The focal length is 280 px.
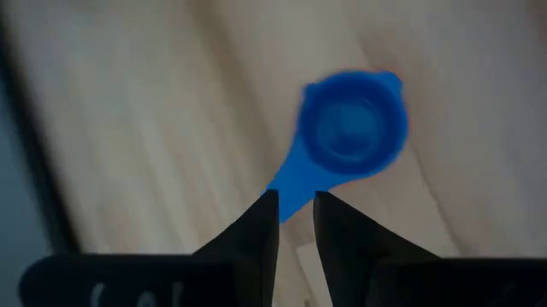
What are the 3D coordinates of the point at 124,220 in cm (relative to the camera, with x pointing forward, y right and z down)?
(32.0, -17.6, 7.5)

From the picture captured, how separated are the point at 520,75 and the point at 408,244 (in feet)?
0.825

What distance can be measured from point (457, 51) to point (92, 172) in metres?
0.404

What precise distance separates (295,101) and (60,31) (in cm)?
31.3

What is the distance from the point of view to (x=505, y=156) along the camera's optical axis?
0.752 ft

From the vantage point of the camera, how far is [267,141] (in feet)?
0.912

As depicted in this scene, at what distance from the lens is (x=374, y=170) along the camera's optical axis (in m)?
0.210

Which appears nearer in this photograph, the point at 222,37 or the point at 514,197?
the point at 514,197

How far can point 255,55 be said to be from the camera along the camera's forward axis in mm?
281

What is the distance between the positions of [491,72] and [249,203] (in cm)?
24.6

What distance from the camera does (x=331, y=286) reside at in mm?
86

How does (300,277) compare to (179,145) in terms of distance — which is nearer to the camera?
(300,277)

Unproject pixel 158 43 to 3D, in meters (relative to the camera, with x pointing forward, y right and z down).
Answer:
(0.308, -0.131, -0.126)

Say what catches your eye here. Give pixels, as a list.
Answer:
- dark blue measuring cup (350, 128)

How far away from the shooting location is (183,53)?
0.985 ft

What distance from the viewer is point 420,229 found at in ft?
0.804

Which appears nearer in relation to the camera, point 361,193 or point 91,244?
point 361,193

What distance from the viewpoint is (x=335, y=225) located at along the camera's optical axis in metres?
0.079
